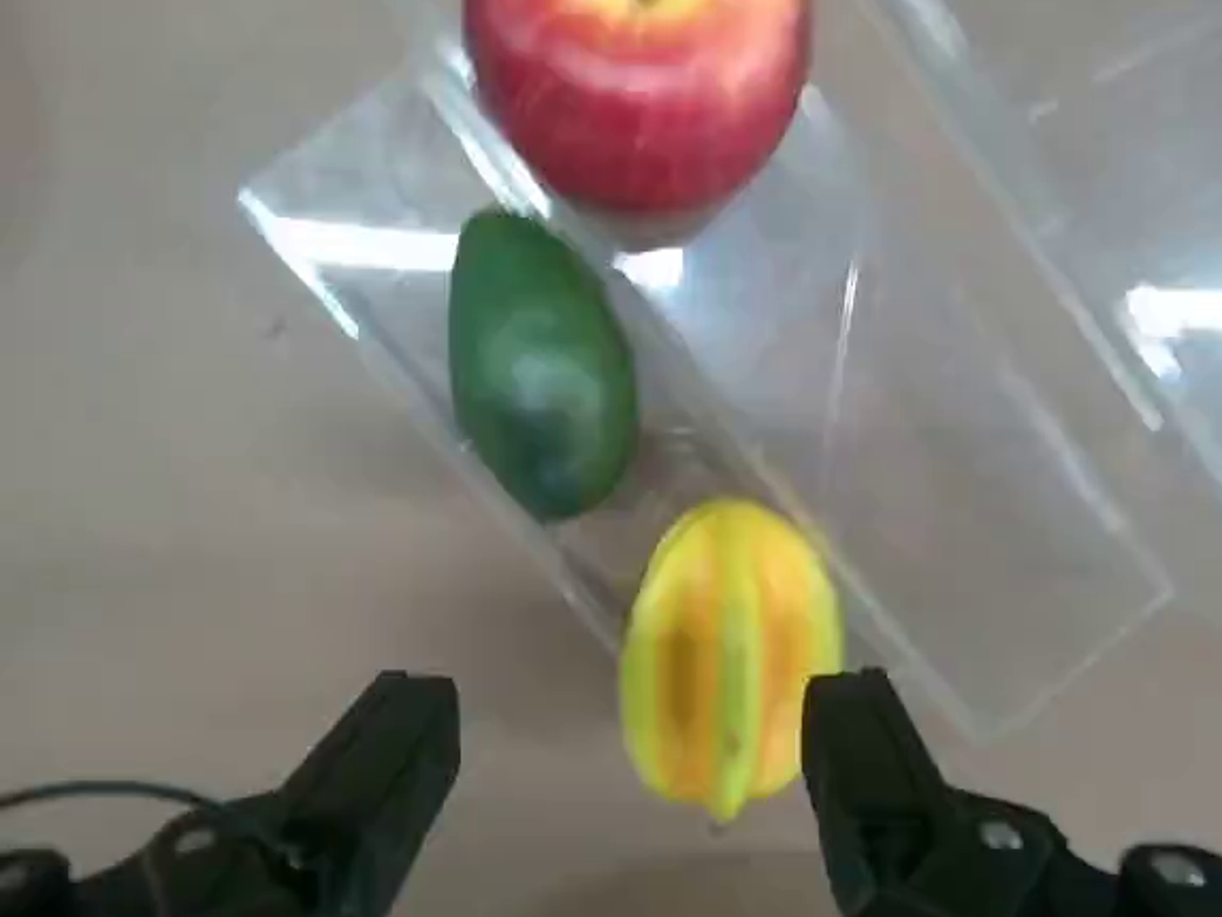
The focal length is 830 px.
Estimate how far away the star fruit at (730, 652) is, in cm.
26.6
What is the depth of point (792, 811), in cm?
35.2
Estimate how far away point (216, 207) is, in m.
0.300
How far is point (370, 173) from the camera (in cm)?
30.4
